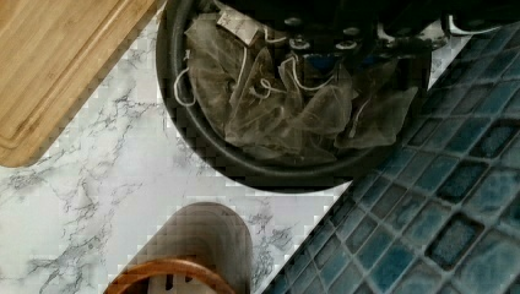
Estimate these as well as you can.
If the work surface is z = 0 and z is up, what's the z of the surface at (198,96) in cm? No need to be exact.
It's 14 cm up.
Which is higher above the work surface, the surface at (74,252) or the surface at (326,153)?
It's the surface at (326,153).
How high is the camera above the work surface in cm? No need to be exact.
The camera is at 35 cm.
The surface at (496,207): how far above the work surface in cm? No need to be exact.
It's 17 cm up.
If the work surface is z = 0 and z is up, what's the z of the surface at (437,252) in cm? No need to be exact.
Its height is 15 cm.
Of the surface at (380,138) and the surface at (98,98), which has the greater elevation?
It's the surface at (380,138).
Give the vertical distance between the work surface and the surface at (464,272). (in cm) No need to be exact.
Its height is 18 cm.
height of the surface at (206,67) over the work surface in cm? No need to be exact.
Its height is 15 cm.
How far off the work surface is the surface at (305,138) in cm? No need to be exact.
Its height is 14 cm.
